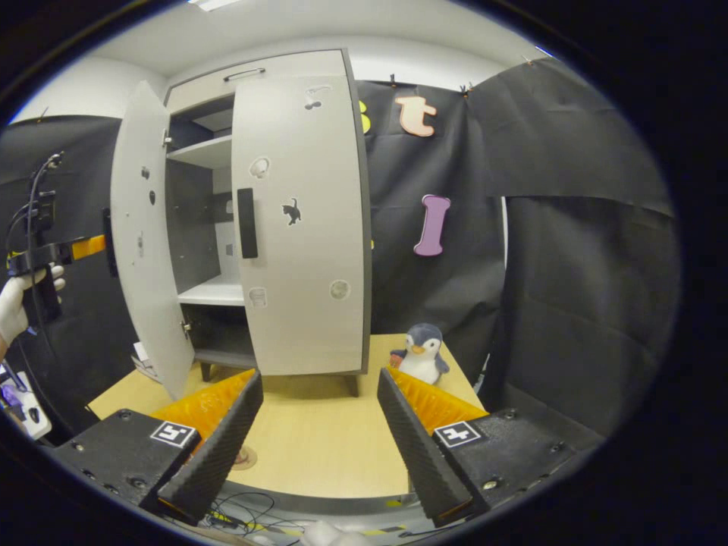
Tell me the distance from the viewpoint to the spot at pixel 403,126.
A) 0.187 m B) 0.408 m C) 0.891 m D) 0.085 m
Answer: C
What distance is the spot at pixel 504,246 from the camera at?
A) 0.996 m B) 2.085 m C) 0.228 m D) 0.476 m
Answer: A
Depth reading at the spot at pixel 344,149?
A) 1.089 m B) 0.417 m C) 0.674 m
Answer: B
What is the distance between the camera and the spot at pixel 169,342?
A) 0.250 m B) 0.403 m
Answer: B
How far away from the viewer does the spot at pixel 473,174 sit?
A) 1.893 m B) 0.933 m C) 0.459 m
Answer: B
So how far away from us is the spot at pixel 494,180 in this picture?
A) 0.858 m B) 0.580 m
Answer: A
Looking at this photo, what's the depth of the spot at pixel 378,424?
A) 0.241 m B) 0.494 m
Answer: B
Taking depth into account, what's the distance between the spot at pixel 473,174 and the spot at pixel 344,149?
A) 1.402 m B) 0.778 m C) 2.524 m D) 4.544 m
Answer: B
